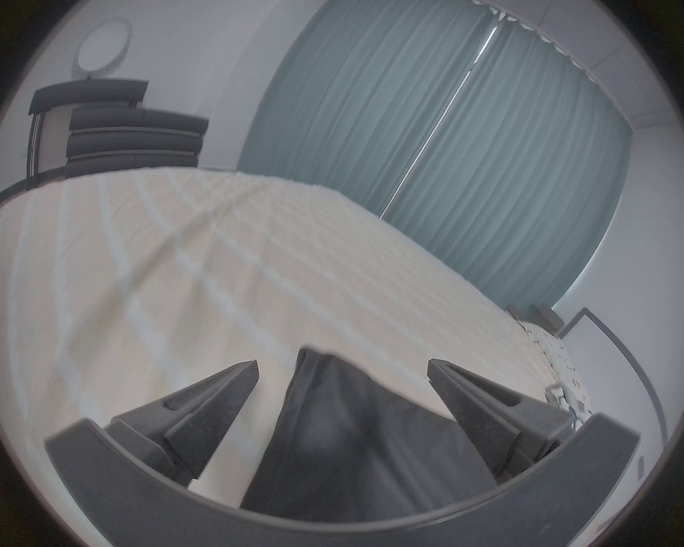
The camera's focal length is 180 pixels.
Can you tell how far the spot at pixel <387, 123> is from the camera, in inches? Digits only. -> 43.7
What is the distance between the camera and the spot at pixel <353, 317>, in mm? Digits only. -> 237
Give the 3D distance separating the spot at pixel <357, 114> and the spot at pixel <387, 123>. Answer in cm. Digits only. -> 25.5
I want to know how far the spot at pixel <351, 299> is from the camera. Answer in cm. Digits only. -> 27.0
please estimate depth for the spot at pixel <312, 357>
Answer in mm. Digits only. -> 152
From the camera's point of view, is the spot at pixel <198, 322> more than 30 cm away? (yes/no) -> No
